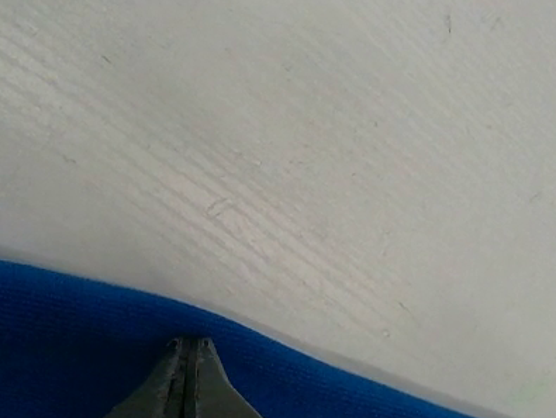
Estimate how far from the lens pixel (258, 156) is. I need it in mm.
Roughly 156 mm from the viewpoint.
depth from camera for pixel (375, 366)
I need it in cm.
That's 17.0 cm.
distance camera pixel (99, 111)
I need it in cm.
It's about 14.0 cm away.
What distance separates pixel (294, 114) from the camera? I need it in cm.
Its depth is about 16.0 cm.
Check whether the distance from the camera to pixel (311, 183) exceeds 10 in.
Nope
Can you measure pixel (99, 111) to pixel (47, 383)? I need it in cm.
It comes to 7.1 cm.
